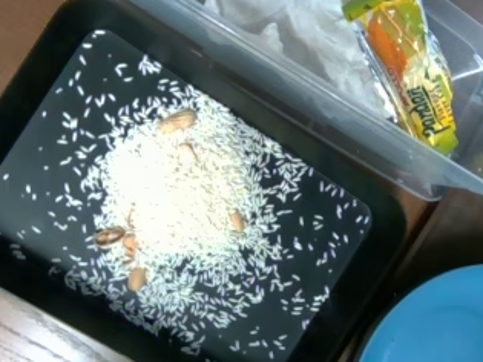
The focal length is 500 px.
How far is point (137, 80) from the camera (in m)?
0.346
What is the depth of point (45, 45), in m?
0.330
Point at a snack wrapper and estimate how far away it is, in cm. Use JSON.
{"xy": [385, 14], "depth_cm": 32.9}
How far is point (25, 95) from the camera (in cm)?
33.1
